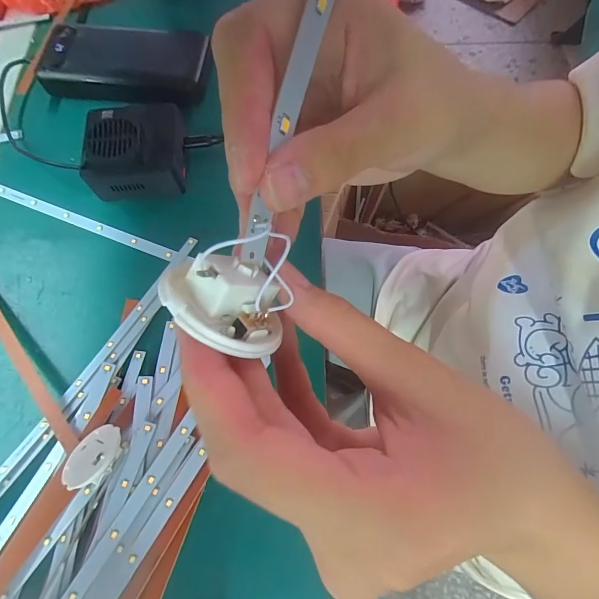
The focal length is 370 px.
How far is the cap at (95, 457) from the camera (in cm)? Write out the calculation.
Endpoints: (119, 428), (65, 487)
Real size ≈ 4.9 cm
Size in pixels = sqrt((119 - 65)^2 + (487 - 428)^2) = 80 px
Distance = focal length * real size / size in pixels = 370 * 4.9 / 80 = 22.7 cm
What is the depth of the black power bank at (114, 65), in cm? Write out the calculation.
Endpoints: (41, 58), (209, 72)
Real size ≈ 16.1 cm
Size in pixels = sqrt((209 - 41)^2 + (72 - 58)^2) = 169 px
Distance = focal length * real size / size in pixels = 370 * 16.1 / 169 = 35.2 cm
